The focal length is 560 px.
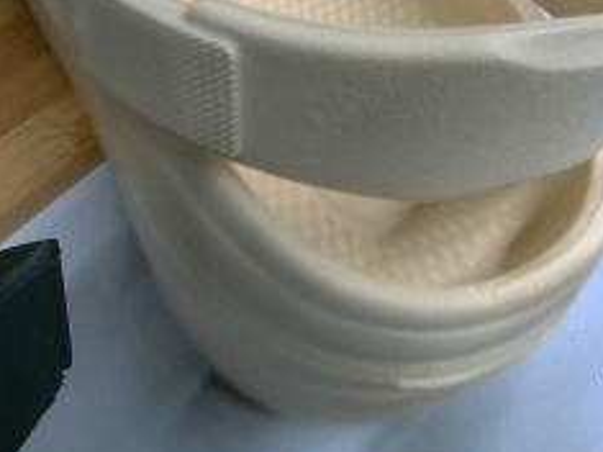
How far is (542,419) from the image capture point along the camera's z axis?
0.429ft

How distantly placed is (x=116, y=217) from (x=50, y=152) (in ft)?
0.082

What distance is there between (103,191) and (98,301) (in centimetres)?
3.3

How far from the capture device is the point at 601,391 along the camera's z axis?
0.445 feet

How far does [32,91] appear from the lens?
0.527 feet

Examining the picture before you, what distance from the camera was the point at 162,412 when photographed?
0.407ft

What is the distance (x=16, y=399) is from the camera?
72mm

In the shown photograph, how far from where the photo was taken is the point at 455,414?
0.130 metres

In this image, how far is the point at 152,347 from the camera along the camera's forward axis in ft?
0.430

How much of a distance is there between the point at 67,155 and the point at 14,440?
0.093 metres

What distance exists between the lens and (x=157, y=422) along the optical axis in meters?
0.123

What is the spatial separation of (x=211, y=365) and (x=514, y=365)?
0.073 m

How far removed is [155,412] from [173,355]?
0.043ft

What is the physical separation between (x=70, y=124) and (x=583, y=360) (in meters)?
0.148

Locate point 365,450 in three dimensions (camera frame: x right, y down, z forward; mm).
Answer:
(14, 50, 124)

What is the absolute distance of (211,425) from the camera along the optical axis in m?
0.124

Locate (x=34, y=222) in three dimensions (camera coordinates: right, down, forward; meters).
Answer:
(-0.070, -0.001, 0.145)

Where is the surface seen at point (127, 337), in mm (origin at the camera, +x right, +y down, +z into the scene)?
(-42, 27, 132)
